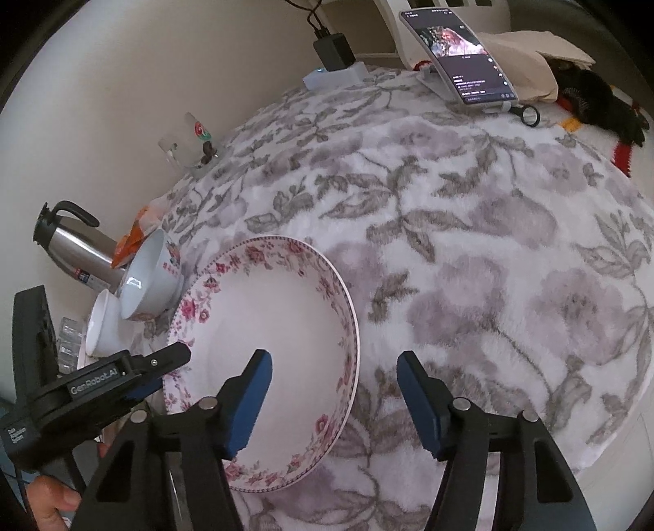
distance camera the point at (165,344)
I'd say 237 mm.
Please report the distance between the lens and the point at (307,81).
Depth: 346 mm.
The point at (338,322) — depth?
The camera is 146 mm from the point at (338,322).
